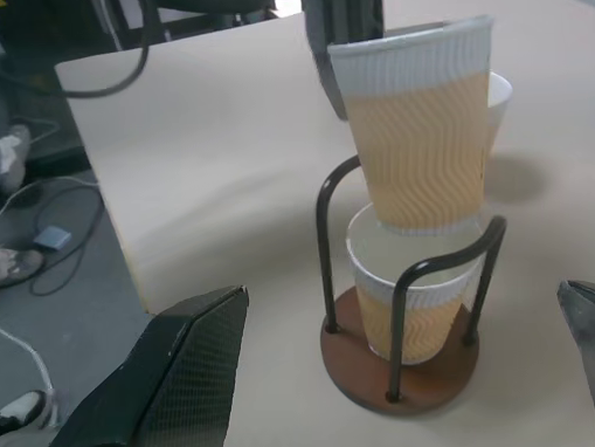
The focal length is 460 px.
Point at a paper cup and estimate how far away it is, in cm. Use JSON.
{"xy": [413, 87], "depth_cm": 17.2}
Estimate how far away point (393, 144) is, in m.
0.190
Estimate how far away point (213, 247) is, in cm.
38.2
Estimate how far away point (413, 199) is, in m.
0.208
